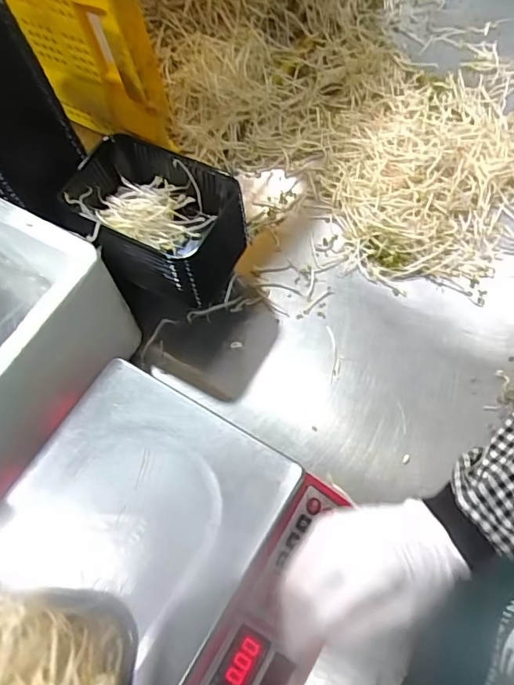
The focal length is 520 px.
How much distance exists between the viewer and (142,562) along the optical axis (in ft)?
1.407

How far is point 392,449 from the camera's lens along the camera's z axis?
0.576 metres

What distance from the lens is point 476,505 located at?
1.208 ft

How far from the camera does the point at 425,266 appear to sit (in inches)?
26.29

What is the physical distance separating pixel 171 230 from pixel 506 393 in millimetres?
427

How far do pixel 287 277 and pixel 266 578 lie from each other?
372 mm

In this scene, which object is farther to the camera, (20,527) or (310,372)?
(310,372)

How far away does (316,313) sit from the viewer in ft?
2.144

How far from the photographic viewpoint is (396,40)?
0.899 metres

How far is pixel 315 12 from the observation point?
874mm

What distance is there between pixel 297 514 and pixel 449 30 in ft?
2.843

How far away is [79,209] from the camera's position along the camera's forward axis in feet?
1.904

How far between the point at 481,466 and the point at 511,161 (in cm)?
51.7

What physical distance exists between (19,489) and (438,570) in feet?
1.164

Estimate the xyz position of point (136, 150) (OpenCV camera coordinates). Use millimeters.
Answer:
(-141, -225, 608)

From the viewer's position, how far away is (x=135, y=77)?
592 mm

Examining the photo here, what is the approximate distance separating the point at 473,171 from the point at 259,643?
64.2cm

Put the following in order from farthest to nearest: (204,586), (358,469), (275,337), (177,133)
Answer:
(177,133)
(275,337)
(358,469)
(204,586)

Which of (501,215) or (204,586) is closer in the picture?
(204,586)

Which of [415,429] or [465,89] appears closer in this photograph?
[415,429]

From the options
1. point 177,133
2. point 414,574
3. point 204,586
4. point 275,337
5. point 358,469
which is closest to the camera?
point 414,574

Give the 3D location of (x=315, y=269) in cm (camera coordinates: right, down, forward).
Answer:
(7.7, -9.6, 68.1)

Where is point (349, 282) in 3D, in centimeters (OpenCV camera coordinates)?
(12.1, -7.8, 67.2)
